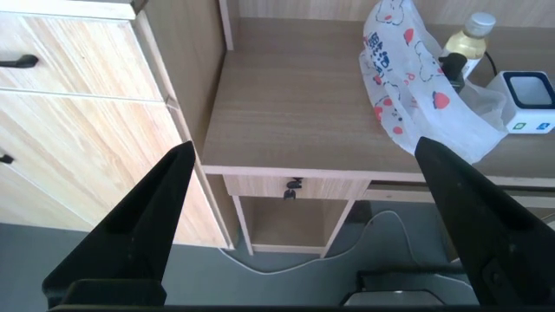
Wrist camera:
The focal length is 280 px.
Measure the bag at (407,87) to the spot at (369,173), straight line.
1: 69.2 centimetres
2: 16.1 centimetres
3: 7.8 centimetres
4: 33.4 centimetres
2

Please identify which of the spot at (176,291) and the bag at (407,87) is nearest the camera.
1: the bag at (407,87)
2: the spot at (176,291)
1

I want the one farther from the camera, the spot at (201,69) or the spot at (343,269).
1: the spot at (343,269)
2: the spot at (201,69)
1

